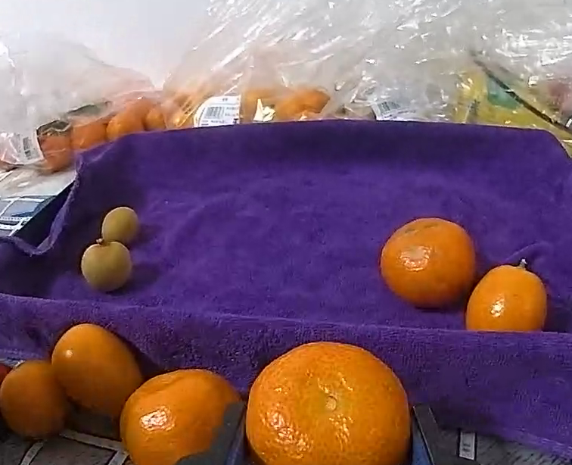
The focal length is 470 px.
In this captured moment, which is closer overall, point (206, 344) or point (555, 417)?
point (555, 417)

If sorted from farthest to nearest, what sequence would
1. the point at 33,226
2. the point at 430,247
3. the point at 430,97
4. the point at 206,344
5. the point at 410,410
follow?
the point at 430,97 > the point at 33,226 > the point at 430,247 > the point at 206,344 > the point at 410,410

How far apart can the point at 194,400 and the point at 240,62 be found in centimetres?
34.9

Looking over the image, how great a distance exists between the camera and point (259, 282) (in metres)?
0.231

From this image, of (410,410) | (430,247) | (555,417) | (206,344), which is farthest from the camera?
(430,247)

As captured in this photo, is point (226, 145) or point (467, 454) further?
point (226, 145)

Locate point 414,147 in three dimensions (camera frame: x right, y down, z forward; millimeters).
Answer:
(86, -60, 307)

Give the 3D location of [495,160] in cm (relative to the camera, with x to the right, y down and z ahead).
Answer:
(13.7, -5.2, 28.6)

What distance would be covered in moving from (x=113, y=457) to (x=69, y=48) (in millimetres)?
374

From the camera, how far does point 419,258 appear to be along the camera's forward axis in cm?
18.7

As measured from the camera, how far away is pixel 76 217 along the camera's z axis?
0.903ft

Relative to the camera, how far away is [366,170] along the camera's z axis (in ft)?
1.036

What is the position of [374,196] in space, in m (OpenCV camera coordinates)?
(0.055, -0.023, 0.291)

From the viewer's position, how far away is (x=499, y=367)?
0.438 feet

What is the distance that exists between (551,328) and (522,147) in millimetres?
150

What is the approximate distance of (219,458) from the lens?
9.0 cm

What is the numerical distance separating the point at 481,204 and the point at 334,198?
0.092 meters

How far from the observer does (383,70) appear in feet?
1.173

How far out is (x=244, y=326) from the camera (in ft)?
0.518

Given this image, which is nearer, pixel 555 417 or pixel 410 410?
pixel 410 410

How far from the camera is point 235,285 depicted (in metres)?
0.231

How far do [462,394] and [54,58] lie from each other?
0.412 metres

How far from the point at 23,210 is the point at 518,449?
0.398m
